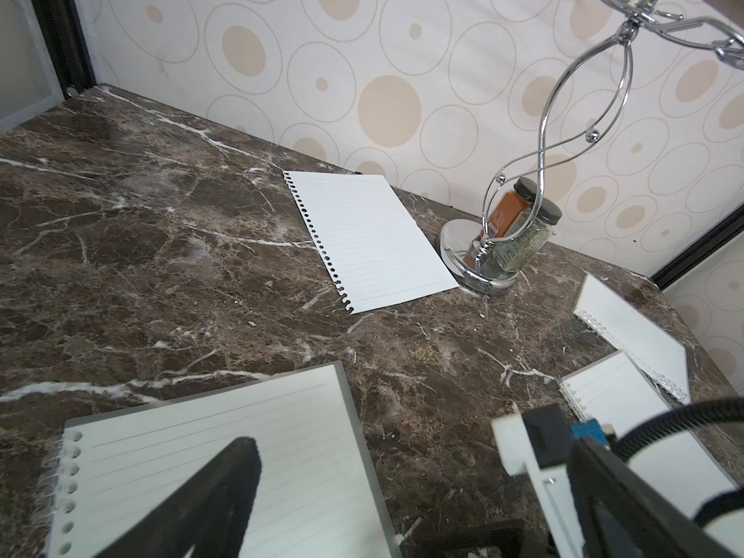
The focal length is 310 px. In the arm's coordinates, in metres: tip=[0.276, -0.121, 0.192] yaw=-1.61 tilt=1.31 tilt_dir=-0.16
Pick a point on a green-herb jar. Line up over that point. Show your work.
Green-herb jar: pixel (524, 244)
Spot straight below the gripper: (304, 552)
Gap right in the image ≈ 0.219 m
Gap up in the image ≈ 0.322 m
Image right, in the arm's axes = (cos(yaw), sin(yaw)) = (cos(-1.61), sin(-1.61)) = (-0.039, -0.999)
Image up, in the arm's axes = (-sin(yaw), cos(yaw)) = (0.999, -0.039)
Move = gap right · image right + gap up · image up = 0.219 · (-0.039, -0.999) + 0.322 · (0.999, -0.039) = (0.313, -0.231) m
New position = tip + move = (0.276, -0.121) + (0.313, -0.231) = (0.589, -0.352) m
Distance to move = √(0.313² + (-0.231)²) = 0.389 m
Lined up before the move (within 0.02 m)? 0.389 ≥ 0.02, so no
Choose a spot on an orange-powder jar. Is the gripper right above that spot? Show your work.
Orange-powder jar: pixel (512, 213)
Spot straight below the gripper: (304, 552)
Gap right in the image ≈ 0.200 m
Gap up in the image ≈ 0.366 m
Image right, in the arm's axes = (cos(yaw), sin(yaw)) = (cos(-1.61), sin(-1.61)) = (-0.039, -0.999)
Image up, in the arm's axes = (-sin(yaw), cos(yaw)) = (0.999, -0.039)
Move = gap right · image right + gap up · image up = 0.200 · (-0.039, -0.999) + 0.366 · (0.999, -0.039) = (0.358, -0.214) m
New position = tip + move = (0.276, -0.121) + (0.358, -0.214) = (0.634, -0.335) m
Distance to move = √(0.358² + (-0.214)²) = 0.417 m
Lined up (within 0.02 m)? 0.417 ≥ 0.02, so no
